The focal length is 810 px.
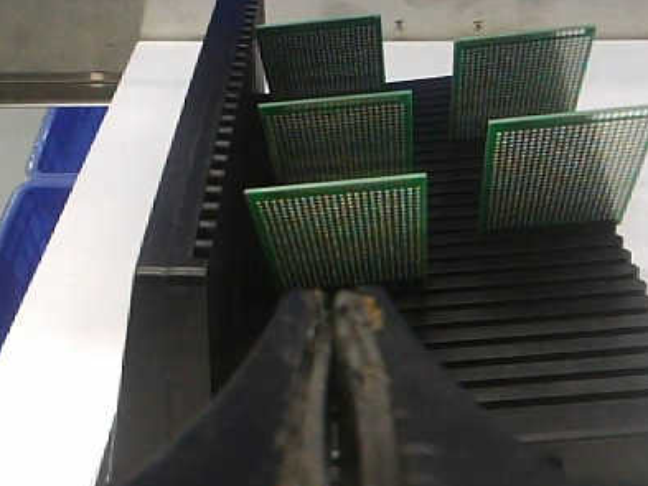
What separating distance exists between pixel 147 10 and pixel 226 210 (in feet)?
1.133

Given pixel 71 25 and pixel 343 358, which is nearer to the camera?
pixel 343 358

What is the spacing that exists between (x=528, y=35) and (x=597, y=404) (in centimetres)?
15.8

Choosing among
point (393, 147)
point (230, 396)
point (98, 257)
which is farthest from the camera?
point (98, 257)

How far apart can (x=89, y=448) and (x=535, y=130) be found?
194 millimetres

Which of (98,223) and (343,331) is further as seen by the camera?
(98,223)

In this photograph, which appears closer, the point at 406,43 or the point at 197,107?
the point at 197,107

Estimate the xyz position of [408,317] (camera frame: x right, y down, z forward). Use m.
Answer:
(0.032, 0.028, 0.311)

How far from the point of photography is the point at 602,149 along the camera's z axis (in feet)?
0.997

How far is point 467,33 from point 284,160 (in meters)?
0.287

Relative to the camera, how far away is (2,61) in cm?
58.6

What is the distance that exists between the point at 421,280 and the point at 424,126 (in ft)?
0.399

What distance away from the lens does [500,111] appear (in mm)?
389

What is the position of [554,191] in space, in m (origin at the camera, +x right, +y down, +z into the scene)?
(0.093, -0.021, 0.326)

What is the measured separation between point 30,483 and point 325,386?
0.694 ft

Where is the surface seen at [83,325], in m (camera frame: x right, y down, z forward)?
(-0.100, 0.034, 0.345)

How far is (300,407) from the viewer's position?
0.298 ft

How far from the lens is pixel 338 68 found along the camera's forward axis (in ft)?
1.295

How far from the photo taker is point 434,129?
415 millimetres

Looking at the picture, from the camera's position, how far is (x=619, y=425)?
0.262 metres

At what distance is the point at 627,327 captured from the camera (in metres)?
0.298

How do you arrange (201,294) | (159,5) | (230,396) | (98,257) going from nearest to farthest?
(230,396) → (201,294) → (98,257) → (159,5)

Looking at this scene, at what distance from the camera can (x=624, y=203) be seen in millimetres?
337
